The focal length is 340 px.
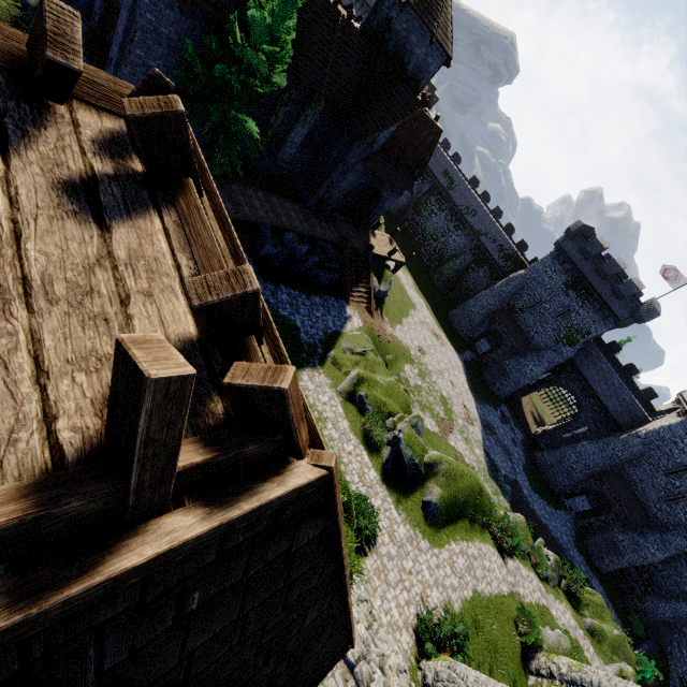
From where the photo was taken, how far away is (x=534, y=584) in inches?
847

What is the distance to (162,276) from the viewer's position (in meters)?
1.85

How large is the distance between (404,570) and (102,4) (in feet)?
97.7

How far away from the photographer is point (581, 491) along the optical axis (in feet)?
119

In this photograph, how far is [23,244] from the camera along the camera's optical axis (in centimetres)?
147

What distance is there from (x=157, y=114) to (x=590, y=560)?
156 ft

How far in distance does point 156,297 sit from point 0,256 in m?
0.58

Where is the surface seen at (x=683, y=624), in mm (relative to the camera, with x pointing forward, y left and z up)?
(31922, -31573, -26086)

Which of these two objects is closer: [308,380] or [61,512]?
[61,512]

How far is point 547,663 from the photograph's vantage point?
53.3 feet

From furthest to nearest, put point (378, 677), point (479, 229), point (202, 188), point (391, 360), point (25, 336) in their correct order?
1. point (479, 229)
2. point (391, 360)
3. point (378, 677)
4. point (202, 188)
5. point (25, 336)

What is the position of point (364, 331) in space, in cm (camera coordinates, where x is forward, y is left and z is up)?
(2489, -152, 89)

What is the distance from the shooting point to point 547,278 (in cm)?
3772

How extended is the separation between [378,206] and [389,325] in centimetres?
1025

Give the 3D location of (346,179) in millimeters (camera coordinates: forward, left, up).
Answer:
(23109, -181, 11013)

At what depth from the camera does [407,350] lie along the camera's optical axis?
103ft

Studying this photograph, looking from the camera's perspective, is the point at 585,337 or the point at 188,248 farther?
the point at 585,337

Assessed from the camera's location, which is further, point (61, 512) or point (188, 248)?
point (188, 248)

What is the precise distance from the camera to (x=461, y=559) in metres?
17.1

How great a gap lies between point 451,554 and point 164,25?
90.3ft

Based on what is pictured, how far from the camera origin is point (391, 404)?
20.7 meters

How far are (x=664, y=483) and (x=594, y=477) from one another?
5442 mm

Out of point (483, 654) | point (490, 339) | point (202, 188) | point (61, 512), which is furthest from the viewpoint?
point (490, 339)
